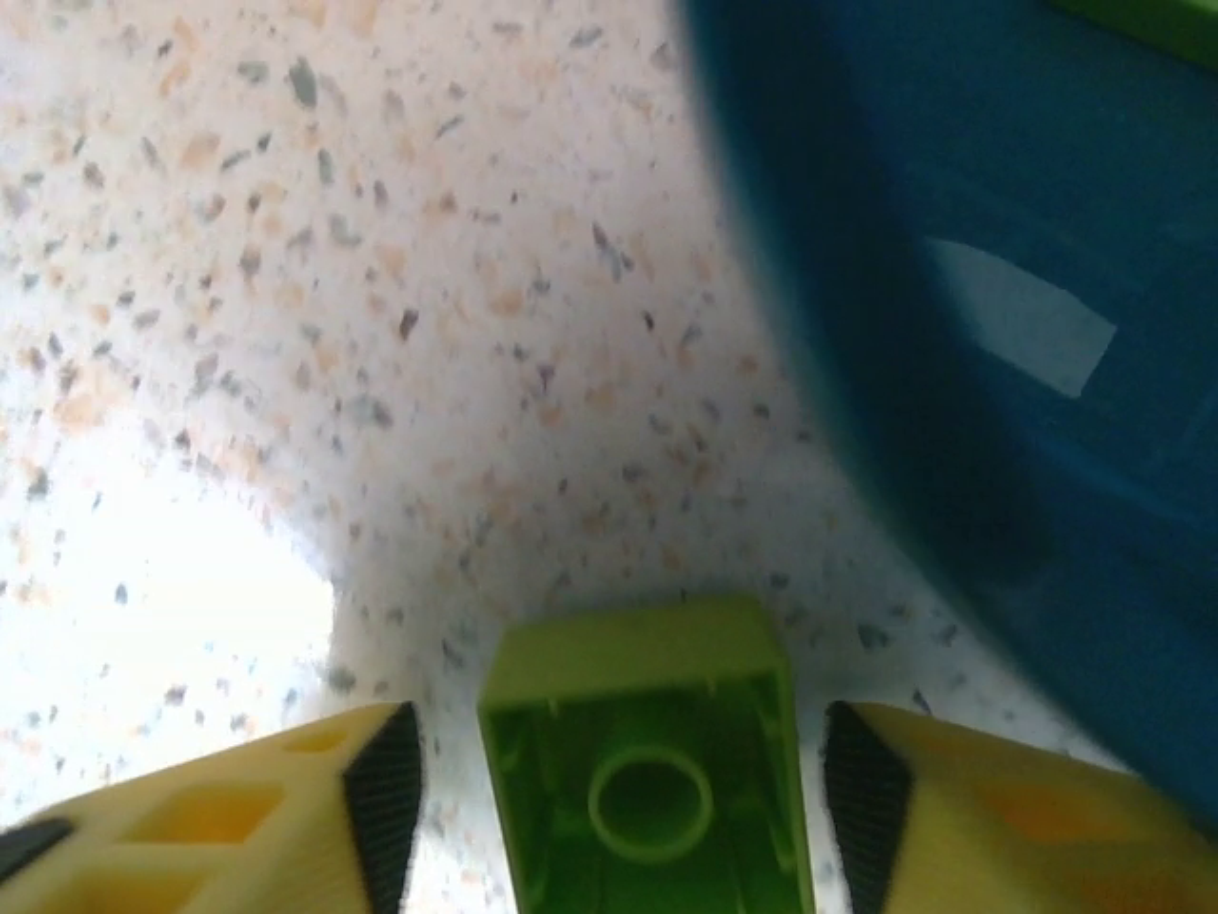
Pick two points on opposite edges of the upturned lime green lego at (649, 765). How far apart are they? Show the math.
Actual span ≈ 3.2 cm
Opposite edges: (493, 782), (796, 751)
Apparent span = √((796 - 493)² + (782 - 751)²) = 305 px
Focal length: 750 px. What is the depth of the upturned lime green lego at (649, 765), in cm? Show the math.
Distance from the camera = focal length · actual span / apparent span = 750 · 3.2 / 305 = 7.9 cm
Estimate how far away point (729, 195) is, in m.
0.087
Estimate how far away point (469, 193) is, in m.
0.088
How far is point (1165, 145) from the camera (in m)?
0.083
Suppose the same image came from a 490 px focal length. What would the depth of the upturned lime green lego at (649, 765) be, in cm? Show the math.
Distance from the camera = focal length · actual span / apparent span = 490 · 3.2 / 305 = 5.1 cm
